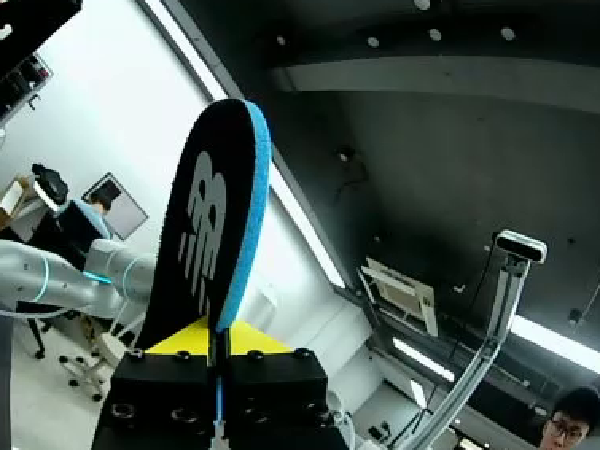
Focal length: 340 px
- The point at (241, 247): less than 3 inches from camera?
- no
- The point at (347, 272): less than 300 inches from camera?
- yes
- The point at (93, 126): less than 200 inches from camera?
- yes
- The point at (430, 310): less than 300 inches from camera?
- yes
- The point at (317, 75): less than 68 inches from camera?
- no
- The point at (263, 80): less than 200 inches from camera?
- yes
